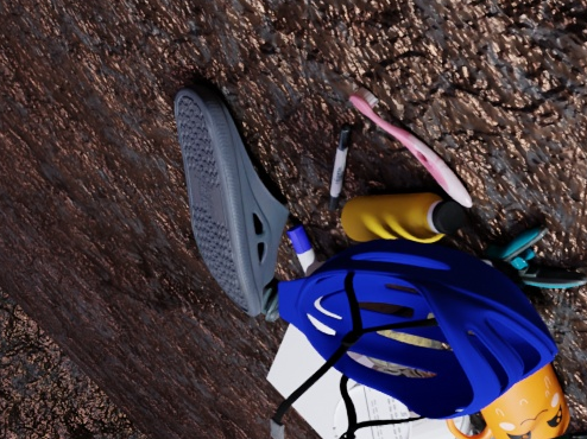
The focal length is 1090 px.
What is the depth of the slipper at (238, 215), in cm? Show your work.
Edges: (216, 95), (249, 315)
True size parallel to the image plane ≈ 23.9 cm
Apparent size = √((249 − 216)² + (315 − 95)²) = 222 px
Distance from the camera = focal length × true size ÷ apparent size = 1090 × 23.9 ÷ 222 = 117.3 cm
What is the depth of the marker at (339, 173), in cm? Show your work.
Edges: (347, 124), (331, 210)
True size parallel to the image plane ≈ 8.2 cm
Apparent size = √((347 − 331)² + (210 − 124)²) = 87 px
Distance from the camera = focal length × true size ÷ apparent size = 1090 × 8.2 ÷ 87 = 102.7 cm
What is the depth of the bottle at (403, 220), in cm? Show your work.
Edges: (340, 217), (465, 217)
True size parallel to the image plane ≈ 11.1 cm
Apparent size = 465 − 340 = 125 px
Distance from the camera = focal length × true size ÷ apparent size = 1090 × 11.1 ÷ 125 = 96.8 cm
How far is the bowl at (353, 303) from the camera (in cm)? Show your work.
Edges: (323, 262), (344, 354)
True size parallel to the image plane ≈ 10.0 cm
Apparent size = √((344 − 323)² + (354 − 262)²) = 94 px
Distance from the camera = focal length × true size ÷ apparent size = 1090 × 10.0 ÷ 94 = 116.0 cm
